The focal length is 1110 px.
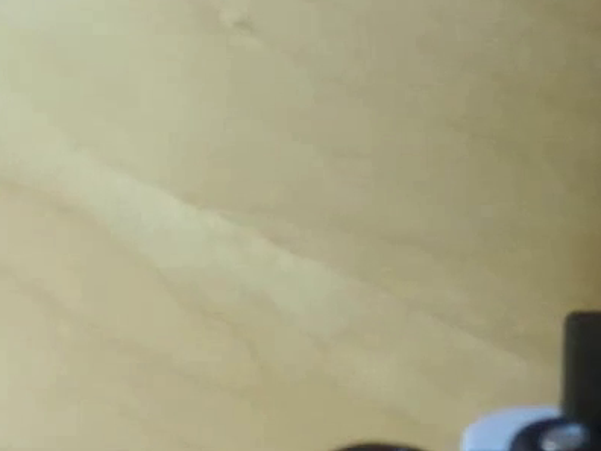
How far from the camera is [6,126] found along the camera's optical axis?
0.629 feet

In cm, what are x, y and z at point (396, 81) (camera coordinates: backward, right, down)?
(-17.1, 1.5, -2.2)

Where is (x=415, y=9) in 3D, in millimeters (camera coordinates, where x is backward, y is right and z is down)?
(-166, 17, -32)

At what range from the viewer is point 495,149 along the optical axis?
0.171 m

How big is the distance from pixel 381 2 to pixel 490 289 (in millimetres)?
49

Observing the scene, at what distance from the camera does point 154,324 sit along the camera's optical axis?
0.200 m

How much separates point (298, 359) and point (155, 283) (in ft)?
0.087

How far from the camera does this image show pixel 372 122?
0.574 feet

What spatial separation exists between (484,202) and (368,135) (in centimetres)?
2.1

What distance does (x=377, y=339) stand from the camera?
0.190 metres

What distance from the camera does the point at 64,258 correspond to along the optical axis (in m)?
0.199

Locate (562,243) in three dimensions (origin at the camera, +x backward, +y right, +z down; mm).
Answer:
(-174, 41, 3)

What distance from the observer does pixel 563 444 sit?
11.8 centimetres

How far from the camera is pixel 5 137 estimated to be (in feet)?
0.632

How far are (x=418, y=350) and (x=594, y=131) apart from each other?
4.9cm

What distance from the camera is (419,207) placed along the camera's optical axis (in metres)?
0.178

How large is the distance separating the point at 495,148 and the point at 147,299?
6.6 centimetres

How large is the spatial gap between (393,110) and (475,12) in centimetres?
2.0
